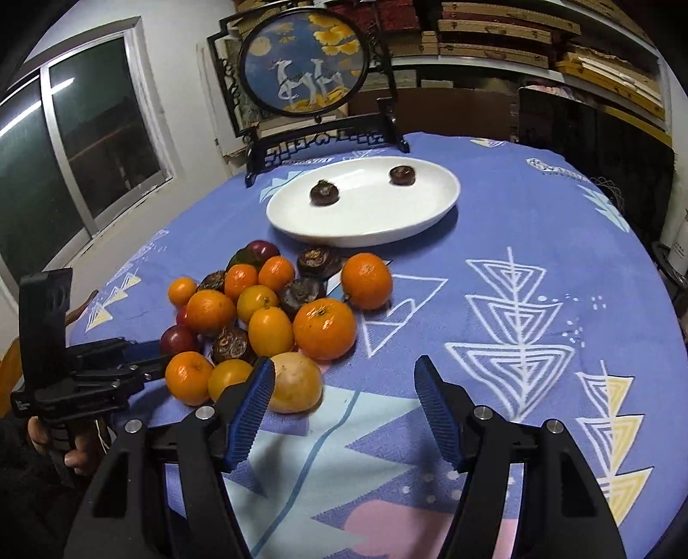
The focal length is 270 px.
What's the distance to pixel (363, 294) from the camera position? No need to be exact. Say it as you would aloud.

Twenty centimetres

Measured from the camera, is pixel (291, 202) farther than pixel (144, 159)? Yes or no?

No

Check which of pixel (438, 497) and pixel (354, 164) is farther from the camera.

Pixel (354, 164)

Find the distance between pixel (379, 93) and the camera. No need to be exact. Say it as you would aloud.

One hundred four centimetres

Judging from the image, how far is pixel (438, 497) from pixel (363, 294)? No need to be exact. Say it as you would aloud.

Fifteen centimetres

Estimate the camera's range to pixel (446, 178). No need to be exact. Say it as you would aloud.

Thirty-three centimetres

